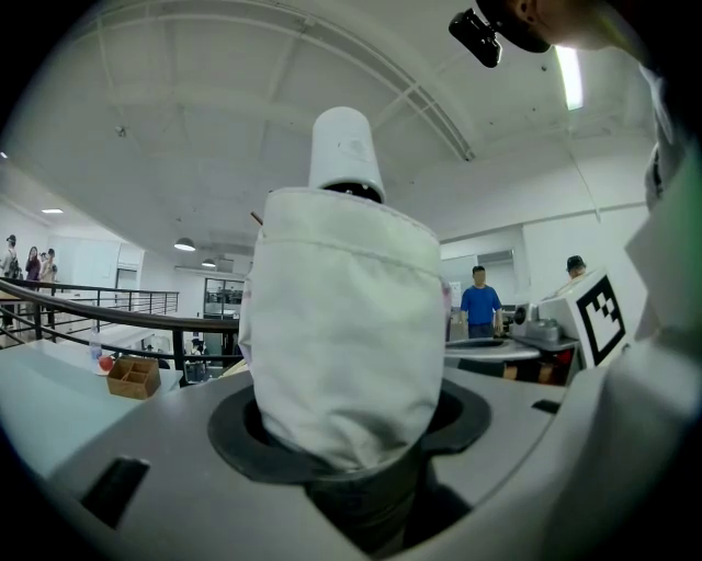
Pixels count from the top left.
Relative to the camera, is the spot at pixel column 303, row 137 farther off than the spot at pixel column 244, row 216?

Nope

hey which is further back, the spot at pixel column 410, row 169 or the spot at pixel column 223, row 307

The spot at pixel column 223, row 307

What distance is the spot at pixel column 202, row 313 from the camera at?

5.53 metres

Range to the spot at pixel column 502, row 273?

4.04 metres

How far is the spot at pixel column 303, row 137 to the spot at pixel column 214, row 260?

5.65 metres

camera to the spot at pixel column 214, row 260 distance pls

5.26 metres

